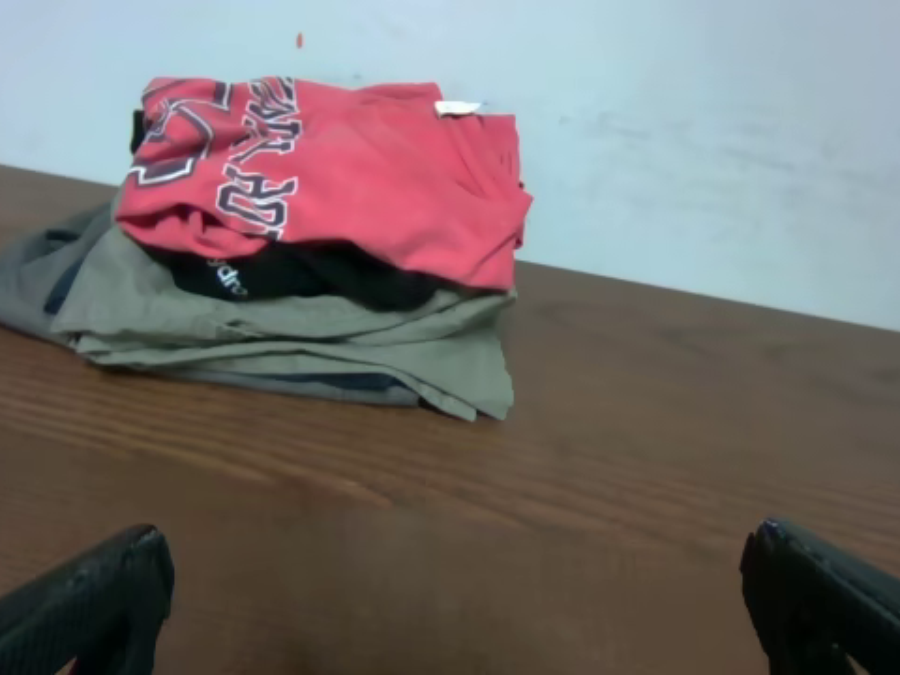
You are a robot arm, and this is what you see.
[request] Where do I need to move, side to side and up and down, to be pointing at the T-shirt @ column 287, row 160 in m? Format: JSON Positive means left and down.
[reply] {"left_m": 0.104, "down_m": -0.008}
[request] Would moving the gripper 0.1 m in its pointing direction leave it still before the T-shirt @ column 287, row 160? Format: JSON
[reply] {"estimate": true}
